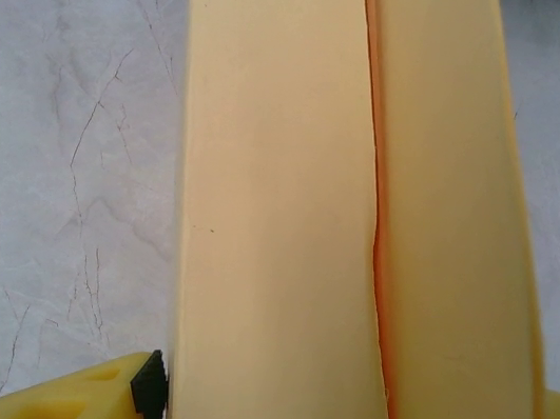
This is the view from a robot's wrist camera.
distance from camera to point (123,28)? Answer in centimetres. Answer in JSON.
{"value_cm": 18.7}
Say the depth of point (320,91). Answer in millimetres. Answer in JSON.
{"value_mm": 80}
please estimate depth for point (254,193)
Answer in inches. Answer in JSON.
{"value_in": 2.9}
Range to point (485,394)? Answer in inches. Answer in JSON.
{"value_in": 2.1}
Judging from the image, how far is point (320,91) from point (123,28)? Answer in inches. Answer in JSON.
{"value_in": 5.7}
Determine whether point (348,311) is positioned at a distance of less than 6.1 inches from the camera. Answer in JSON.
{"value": true}
